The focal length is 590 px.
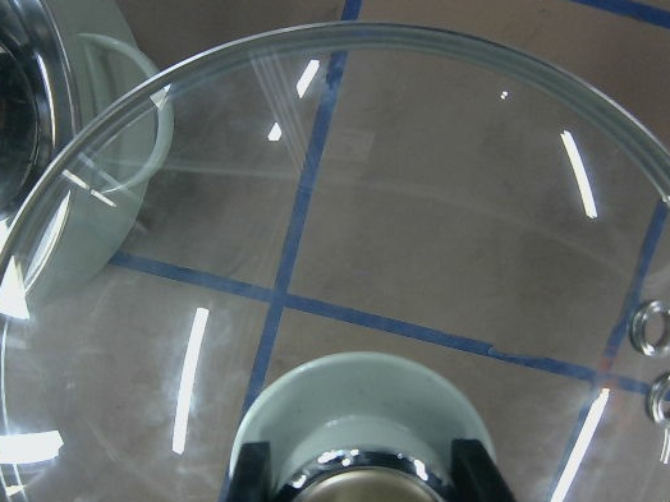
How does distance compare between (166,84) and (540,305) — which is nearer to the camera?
(166,84)

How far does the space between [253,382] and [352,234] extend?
4.70 inches

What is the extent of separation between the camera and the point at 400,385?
152 mm

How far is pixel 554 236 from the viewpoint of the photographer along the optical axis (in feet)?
1.186

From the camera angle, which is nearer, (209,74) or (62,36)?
(209,74)

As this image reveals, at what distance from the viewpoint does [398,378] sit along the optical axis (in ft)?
0.501

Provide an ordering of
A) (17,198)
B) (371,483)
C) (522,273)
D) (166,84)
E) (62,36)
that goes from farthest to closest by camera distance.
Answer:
(522,273) > (17,198) > (62,36) > (166,84) > (371,483)

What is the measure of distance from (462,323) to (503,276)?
0.043m

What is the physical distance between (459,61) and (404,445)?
13.0cm

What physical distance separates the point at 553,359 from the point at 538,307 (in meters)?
0.039

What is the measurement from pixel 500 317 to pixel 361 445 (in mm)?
309

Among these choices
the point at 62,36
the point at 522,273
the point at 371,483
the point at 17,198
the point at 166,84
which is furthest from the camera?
the point at 522,273

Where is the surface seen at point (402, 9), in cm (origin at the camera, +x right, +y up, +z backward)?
(4.2, 15.1, -37.0)

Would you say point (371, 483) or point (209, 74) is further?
point (209, 74)

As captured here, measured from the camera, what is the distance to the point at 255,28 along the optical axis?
0.370 metres

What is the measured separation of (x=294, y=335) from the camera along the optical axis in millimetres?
390

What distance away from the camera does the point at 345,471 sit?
126mm

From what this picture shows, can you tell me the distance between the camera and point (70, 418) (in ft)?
0.726

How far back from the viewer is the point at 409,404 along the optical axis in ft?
0.494

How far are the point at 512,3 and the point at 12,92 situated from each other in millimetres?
307

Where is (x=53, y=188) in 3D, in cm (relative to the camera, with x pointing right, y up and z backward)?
(-9.3, 2.1, -19.3)

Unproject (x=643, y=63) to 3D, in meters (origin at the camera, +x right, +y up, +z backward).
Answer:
(0.196, 0.120, -0.380)

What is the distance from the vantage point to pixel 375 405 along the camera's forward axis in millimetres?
150
